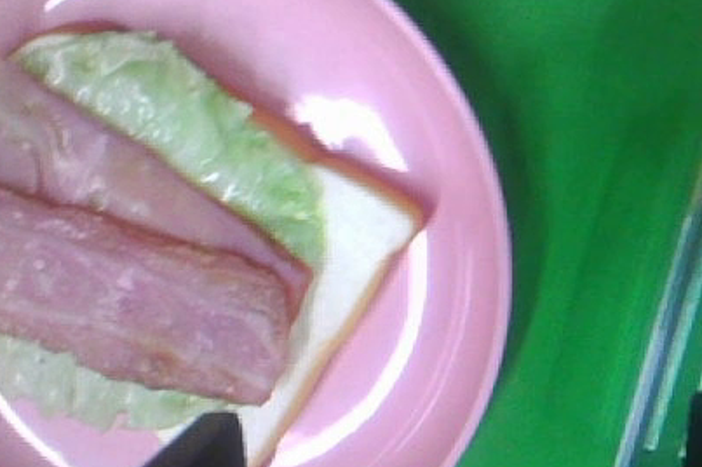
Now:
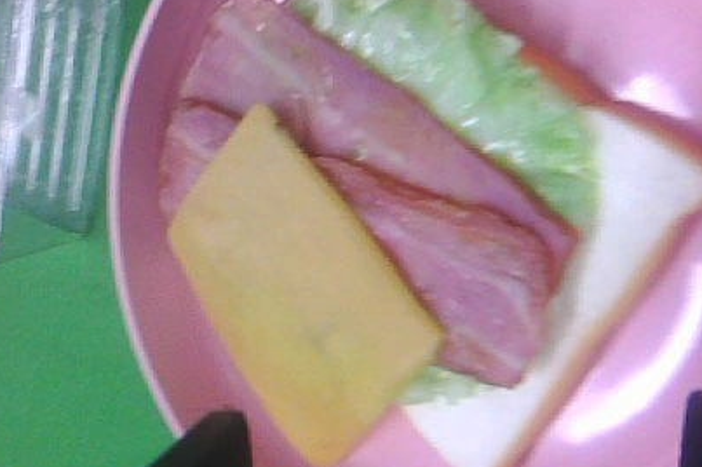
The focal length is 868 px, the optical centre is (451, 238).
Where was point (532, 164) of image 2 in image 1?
[267, 212]
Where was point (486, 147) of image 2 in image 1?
[225, 197]
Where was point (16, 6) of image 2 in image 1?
out of view
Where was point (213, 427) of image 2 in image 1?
on the gripper
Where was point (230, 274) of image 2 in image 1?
out of view
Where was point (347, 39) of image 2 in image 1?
[80, 95]
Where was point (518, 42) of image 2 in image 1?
[249, 108]
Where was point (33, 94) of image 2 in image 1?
out of view
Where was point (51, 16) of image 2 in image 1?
out of view
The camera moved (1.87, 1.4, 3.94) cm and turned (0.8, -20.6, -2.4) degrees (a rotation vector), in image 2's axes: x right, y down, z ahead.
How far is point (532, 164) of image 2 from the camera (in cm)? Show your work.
In image 1: (267, 212)
Lens distortion: small
Corrected for the turn = (267, 212) rotated by (-0.8, 20.6, 2.4) degrees = (584, 223)
Disparity in y = 223 - 164 = 59 px
Pixels from centre = 223 - 238 = -15 px
Depth = (focal length · move down - pixels from centre · move ahead) / disparity = (868 · 1.4 - (-15) · 3.94) / 59 = (1215.2 - (-59.1)) / 59 = 1274.3 / 59 = 21.6 cm
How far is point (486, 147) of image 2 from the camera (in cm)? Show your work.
In image 1: (225, 197)
Lens distortion: small
Corrected for the turn = (225, 197) rotated by (-0.8, 20.6, 2.4) degrees = (544, 208)
Disparity in y = 208 - 147 = 61 px
Pixels from centre = 208 - 238 = -30 px
Depth = (focal length · move down - pixels from centre · move ahead) / disparity = (868 · 1.4 - (-30) · 3.94) / 61 = (1215.2 - (-118.2)) / 61 = 1333.4 / 61 = 21.9 cm
